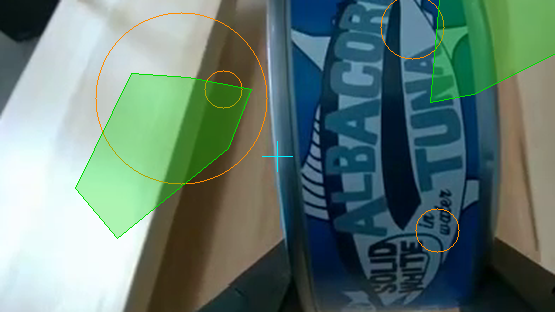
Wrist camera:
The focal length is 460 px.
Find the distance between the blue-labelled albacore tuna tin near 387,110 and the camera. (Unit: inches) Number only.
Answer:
2.7
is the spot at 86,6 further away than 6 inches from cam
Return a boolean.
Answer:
True
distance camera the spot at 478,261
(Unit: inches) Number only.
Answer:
2.8
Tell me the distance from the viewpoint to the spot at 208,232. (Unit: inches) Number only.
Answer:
9.9
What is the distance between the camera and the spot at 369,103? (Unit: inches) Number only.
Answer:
2.7
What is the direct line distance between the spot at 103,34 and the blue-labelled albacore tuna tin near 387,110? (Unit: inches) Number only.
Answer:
12.1
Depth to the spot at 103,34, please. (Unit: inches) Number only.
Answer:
13.2
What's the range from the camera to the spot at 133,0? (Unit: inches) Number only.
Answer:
13.2
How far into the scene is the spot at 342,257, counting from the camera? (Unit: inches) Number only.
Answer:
2.8
